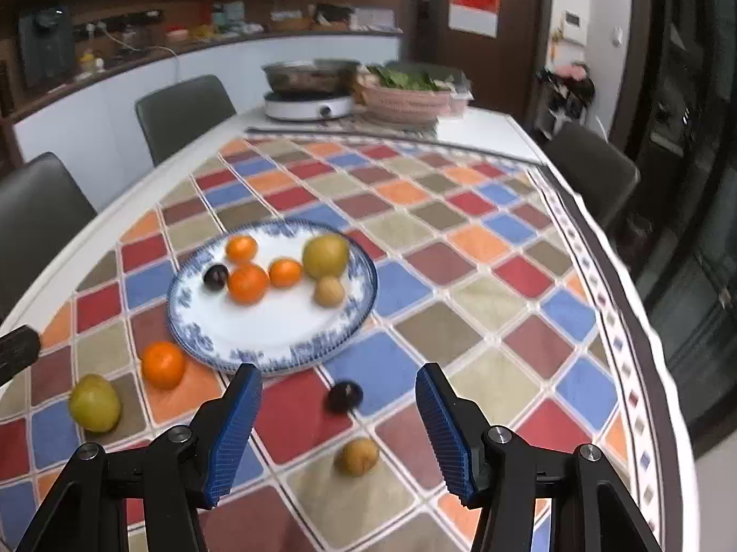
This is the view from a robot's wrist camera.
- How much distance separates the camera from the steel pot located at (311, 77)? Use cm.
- 67.2 centimeters.
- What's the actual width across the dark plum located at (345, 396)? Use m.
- 0.028 meters.
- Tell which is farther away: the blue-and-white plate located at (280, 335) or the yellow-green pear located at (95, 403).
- The blue-and-white plate.
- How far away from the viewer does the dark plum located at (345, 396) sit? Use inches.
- 9.1 inches.
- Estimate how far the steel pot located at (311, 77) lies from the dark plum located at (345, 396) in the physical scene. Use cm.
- 71.7 centimeters.
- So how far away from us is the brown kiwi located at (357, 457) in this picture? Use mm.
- 195 millimeters.
